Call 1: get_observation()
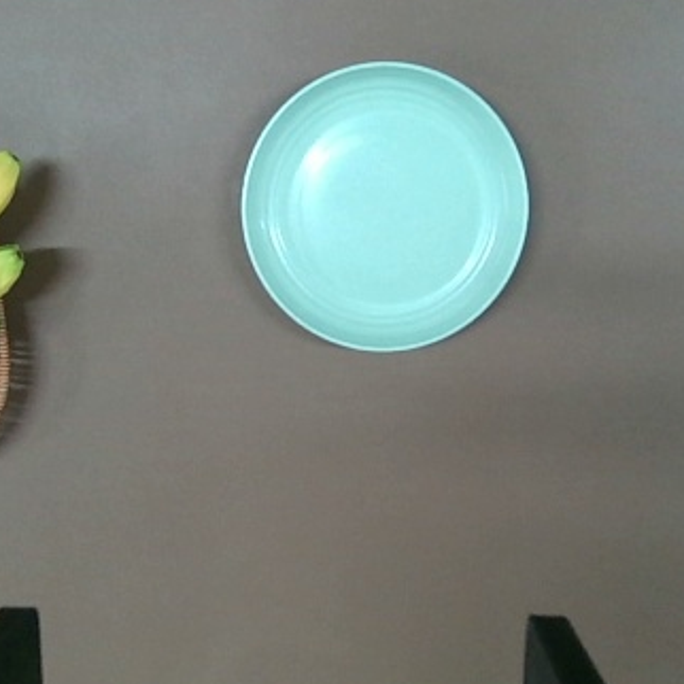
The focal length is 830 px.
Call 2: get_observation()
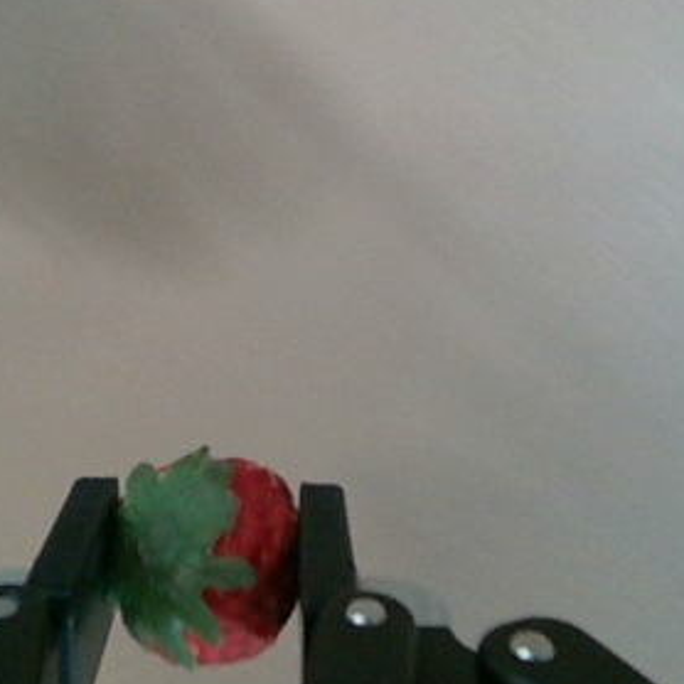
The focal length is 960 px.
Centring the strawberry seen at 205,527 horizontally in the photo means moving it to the right.
